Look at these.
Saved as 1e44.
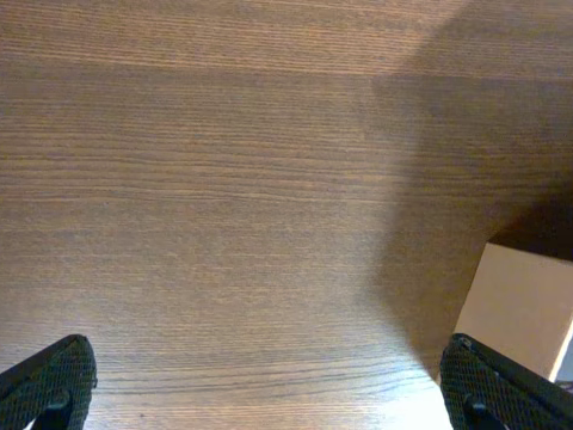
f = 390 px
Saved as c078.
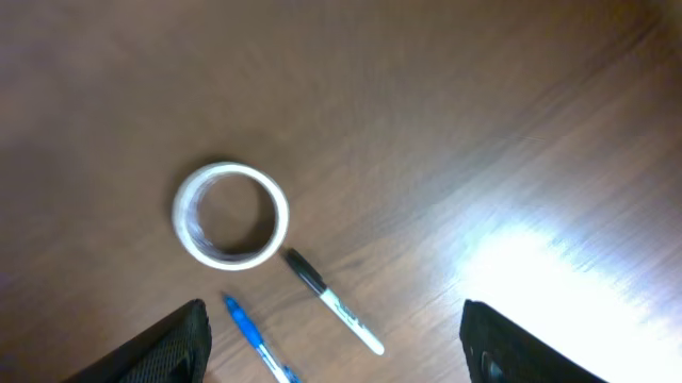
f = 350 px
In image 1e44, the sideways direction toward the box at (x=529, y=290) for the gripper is right.
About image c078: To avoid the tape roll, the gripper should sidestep right.
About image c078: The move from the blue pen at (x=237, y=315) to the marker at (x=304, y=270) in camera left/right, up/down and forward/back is 2.4 inches right, 1.6 inches up and 0.1 inches forward.
